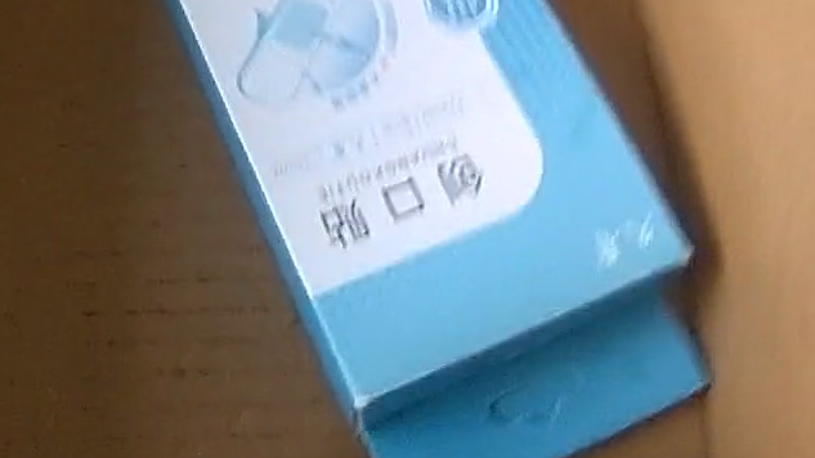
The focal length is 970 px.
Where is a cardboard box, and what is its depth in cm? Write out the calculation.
Pixel: (474, 243)
Endpoints: (268, 239), (602, 95)
Apparent size = sqrt((602 - 268)^2 + (239 - 95)^2) = 364 px
True size ≈ 7.0 cm
Depth = focal length * true size / apparent size = 970 * 7.0 / 364 = 18.7 cm
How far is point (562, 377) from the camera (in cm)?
18.8
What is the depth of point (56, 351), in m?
0.194
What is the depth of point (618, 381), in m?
0.189
